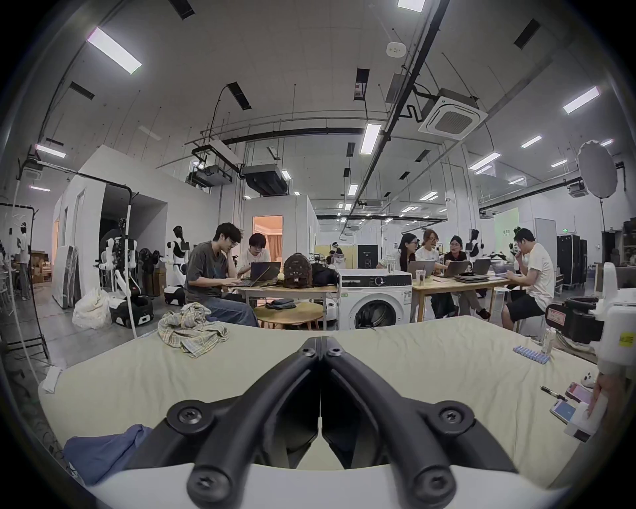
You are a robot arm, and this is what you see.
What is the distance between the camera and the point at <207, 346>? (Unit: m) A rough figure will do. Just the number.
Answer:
0.7
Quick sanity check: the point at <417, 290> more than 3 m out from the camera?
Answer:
nope
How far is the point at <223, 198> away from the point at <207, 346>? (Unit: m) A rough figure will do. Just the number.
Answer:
6.2
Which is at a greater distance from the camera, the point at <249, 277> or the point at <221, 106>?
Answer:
point at <221, 106>
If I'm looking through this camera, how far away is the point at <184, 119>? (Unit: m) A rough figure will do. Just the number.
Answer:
3.8
